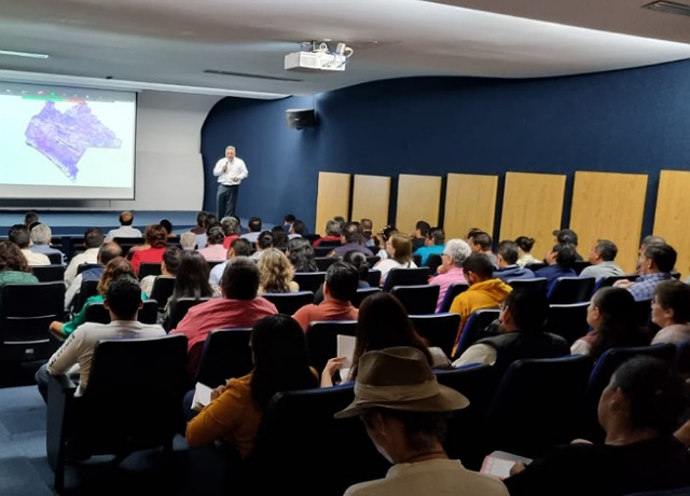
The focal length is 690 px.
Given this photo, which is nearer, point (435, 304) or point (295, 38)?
point (435, 304)

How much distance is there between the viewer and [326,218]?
42.4 ft

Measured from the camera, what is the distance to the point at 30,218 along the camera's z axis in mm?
8039

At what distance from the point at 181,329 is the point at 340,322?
827 mm

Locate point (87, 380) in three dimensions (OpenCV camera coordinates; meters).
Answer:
(-1.10, 0.57, 2.95)

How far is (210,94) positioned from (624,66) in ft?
29.8

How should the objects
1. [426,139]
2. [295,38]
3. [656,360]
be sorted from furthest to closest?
[426,139], [295,38], [656,360]

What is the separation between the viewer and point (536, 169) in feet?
30.7

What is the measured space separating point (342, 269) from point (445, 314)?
626mm

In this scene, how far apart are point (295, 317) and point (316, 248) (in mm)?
3868

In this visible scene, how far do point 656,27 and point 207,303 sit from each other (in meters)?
4.01

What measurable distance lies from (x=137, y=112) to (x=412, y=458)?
14.5 metres

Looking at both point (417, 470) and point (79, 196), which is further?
point (79, 196)

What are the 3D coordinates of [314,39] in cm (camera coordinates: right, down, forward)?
(-32, -216, 715)

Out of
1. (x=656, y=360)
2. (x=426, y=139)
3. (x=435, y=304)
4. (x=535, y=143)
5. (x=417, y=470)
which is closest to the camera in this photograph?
(x=417, y=470)

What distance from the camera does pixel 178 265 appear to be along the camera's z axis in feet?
14.2

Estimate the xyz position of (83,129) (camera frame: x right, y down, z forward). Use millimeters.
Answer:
(-5006, -2260, 13211)

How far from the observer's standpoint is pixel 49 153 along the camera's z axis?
12992mm

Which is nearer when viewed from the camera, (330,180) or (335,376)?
(335,376)

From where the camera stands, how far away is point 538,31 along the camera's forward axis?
630 centimetres

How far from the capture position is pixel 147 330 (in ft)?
10.4

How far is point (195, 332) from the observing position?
3.50m

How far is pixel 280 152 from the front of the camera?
1455 centimetres
